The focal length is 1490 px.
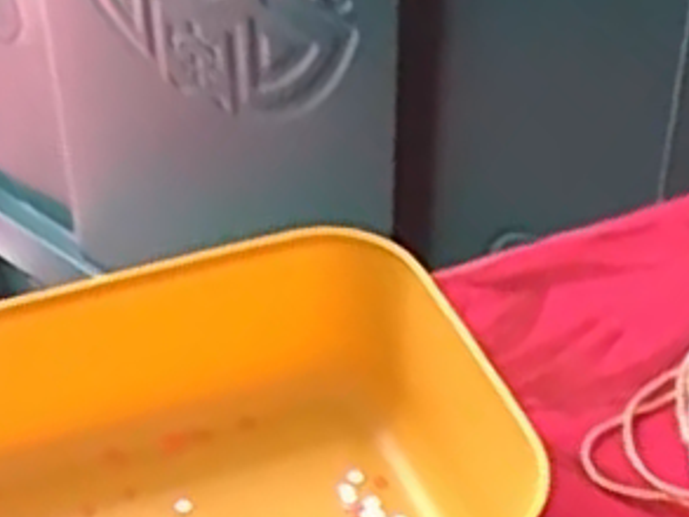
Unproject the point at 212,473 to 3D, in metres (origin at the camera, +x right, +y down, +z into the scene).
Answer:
(-0.042, 0.069, 0.474)

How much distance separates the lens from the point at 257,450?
0.482 metres

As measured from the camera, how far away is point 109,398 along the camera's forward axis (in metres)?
0.473

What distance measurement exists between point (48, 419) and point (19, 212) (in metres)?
0.821

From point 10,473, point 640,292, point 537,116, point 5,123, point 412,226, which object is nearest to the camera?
point 10,473

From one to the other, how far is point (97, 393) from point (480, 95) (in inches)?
14.45

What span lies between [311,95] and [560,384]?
40.2 cm

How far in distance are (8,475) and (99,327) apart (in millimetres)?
55

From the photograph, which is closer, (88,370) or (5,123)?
(88,370)

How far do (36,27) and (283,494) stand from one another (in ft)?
2.384

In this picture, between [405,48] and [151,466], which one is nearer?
[151,466]

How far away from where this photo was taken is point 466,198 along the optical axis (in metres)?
0.812

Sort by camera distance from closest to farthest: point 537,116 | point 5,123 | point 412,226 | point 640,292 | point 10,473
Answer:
1. point 10,473
2. point 640,292
3. point 537,116
4. point 412,226
5. point 5,123

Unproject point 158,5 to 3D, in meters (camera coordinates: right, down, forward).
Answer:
(-0.117, -0.159, 0.942)

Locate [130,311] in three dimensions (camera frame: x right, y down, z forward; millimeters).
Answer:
(-67, 17, 465)

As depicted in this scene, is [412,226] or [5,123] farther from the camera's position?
[5,123]

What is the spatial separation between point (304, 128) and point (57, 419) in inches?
17.59

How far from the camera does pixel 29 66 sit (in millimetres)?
1178

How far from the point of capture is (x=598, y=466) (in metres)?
0.478

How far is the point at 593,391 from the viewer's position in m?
0.505

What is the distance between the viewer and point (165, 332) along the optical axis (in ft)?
1.545

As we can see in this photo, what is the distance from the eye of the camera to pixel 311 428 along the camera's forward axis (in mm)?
488

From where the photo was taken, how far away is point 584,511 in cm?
46.6
